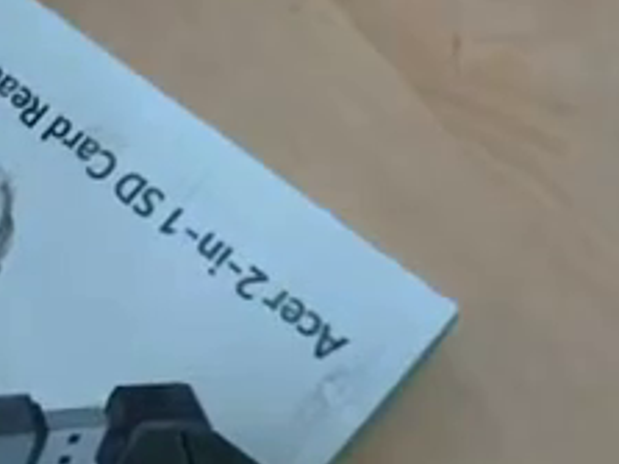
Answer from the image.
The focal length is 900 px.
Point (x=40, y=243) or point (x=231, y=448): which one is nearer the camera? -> point (x=231, y=448)
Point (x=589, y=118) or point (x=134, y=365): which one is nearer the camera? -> point (x=134, y=365)
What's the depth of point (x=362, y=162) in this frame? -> about 5.4 inches
